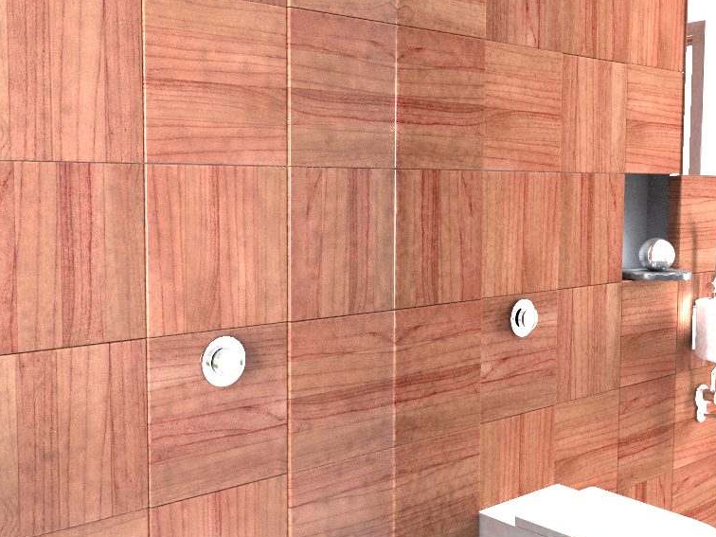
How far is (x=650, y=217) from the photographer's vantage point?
4.68 ft

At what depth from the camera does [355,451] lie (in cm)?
186

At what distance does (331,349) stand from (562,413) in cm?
49

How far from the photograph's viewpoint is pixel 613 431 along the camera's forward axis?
1.51 metres

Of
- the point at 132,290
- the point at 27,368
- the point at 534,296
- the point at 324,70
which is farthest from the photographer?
the point at 324,70

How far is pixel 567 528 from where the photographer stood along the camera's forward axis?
159 cm

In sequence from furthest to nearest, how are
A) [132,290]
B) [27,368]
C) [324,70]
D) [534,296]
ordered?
[324,70]
[534,296]
[132,290]
[27,368]

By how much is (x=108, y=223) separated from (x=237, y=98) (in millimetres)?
356

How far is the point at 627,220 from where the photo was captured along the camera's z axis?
1459 mm

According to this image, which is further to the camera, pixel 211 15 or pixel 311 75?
pixel 311 75

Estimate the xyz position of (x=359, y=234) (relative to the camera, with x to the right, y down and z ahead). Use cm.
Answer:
(0, -7, 182)

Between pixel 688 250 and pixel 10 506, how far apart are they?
119 cm

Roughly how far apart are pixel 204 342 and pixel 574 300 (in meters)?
0.69

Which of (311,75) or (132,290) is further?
(311,75)

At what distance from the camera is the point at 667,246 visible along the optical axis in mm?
1409

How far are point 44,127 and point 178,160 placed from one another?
0.83 ft

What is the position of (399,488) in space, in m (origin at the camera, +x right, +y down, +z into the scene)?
(0.09, 0.50, 1.94)

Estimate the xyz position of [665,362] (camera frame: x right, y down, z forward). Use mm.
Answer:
(508, 155, 1425)

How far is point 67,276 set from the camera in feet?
4.64

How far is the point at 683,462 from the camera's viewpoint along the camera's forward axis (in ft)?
4.63

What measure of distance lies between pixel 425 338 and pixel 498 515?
390mm

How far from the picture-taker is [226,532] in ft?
5.46
